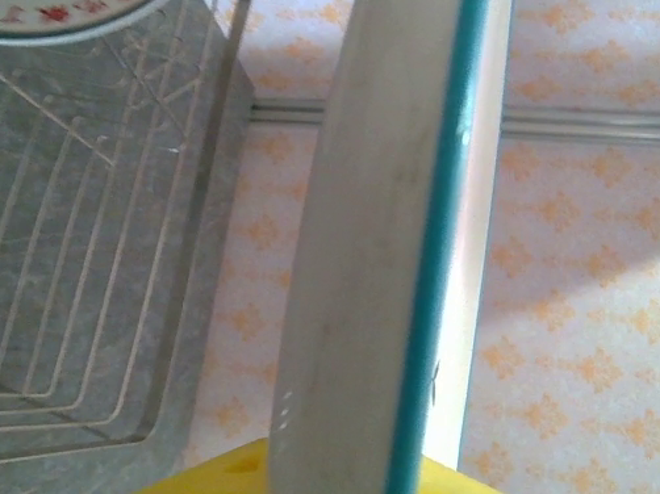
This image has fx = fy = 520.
In this image, the depth of the point at x=19, y=53 is roughly 35.9cm.
The photo places the point at x=576, y=204 at a depth of 74.0cm.
The segment joining the point at x=258, y=289 and the point at x=209, y=45 has a length of 34.9cm.
Measured in 3D, the distance from the point at x=186, y=47 to the point at x=19, y=53 is 25.0cm.
The z-distance from the camera to the point at x=258, y=289 is 78.9cm.
The depth of the point at x=209, y=45 is 63.9cm.
Looking through the camera, the point at x=255, y=402 is about 74.7cm away.
Looking through the camera, the point at x=186, y=47 is about 58.6cm away.
